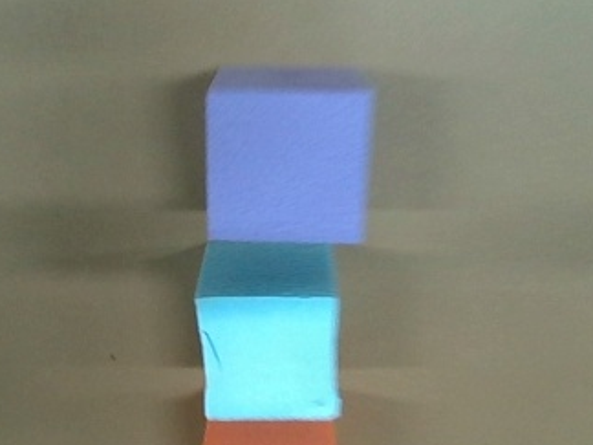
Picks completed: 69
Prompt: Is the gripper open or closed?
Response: Can't tell; no gripper is visible.

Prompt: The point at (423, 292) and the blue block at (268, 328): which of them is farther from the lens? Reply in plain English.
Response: It's the point at (423, 292).

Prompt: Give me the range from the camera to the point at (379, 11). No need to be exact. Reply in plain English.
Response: The point at (379, 11) sits about 299 millimetres away.

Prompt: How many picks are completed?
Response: 69 picks

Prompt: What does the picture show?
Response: A purple block, a light blue block and part of an orange object are lined up against a plain tan-grey background.

